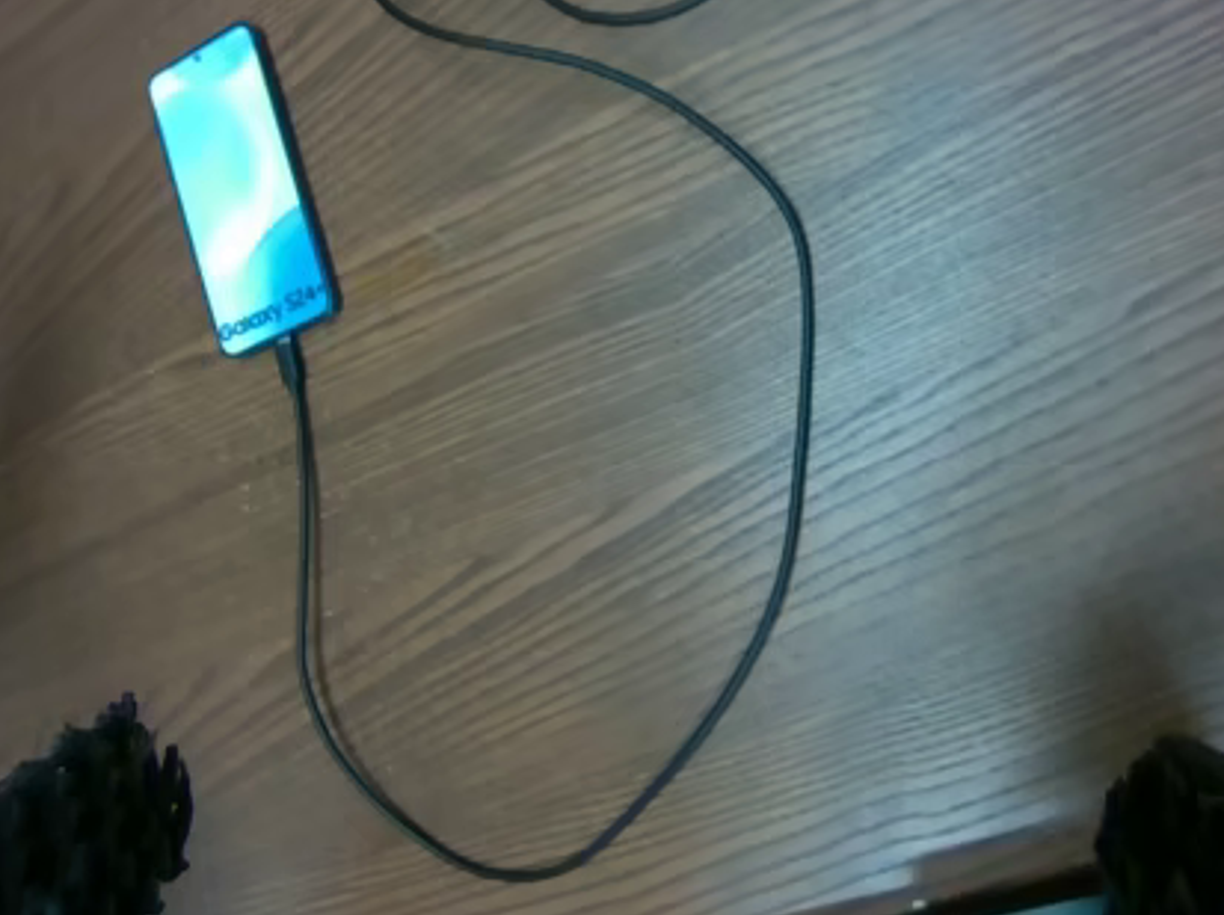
camera-to-phone at 232,149 distance (millimetres): 485
approx. length of the phone at 232,149 (millimetres): 156
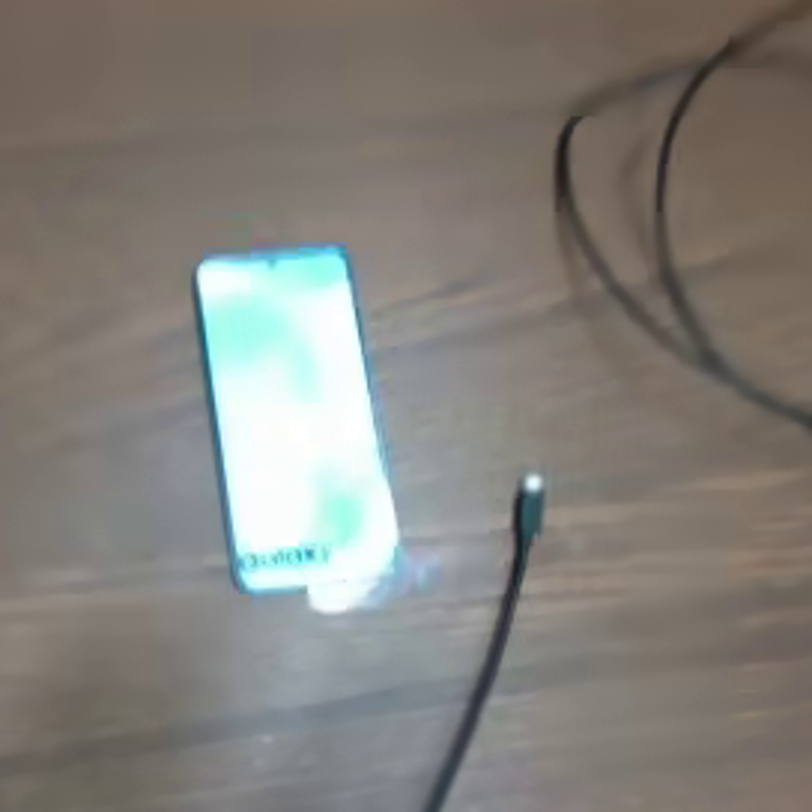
camera-to-phone at 291,386 distance (millimetres): 454
